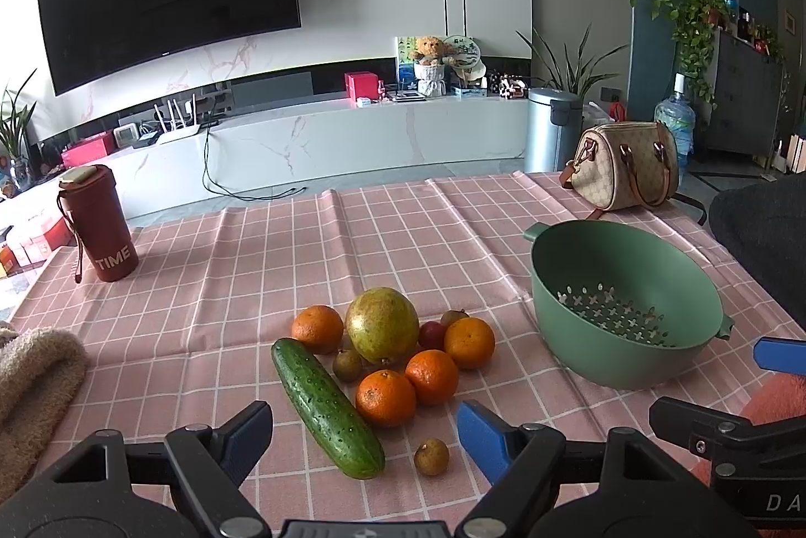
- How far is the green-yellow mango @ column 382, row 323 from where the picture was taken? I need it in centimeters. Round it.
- About 32 centimeters
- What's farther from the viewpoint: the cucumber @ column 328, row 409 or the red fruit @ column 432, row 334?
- The red fruit
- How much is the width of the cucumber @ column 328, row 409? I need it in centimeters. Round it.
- About 4 centimeters
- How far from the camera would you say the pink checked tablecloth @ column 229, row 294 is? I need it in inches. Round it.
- About 18 inches
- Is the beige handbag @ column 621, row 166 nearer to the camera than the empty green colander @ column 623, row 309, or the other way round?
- The empty green colander
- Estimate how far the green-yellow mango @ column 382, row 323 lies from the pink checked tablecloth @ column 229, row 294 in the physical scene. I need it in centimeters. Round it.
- About 22 centimeters
